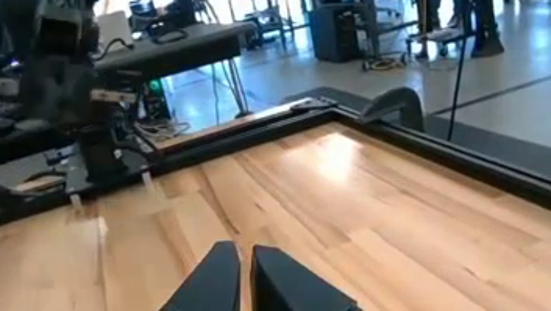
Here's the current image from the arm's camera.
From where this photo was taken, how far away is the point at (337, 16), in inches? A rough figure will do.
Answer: Its depth is about 194 in.
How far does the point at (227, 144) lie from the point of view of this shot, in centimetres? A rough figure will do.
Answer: Roughly 77 cm from the viewpoint.
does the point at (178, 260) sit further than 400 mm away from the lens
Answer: Yes.
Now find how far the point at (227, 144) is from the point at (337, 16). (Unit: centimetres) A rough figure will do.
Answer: That's roughly 439 cm.
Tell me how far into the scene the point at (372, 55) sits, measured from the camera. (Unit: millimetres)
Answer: I'd estimate 4882 mm.
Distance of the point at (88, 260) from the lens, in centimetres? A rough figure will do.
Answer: Its depth is about 53 cm.
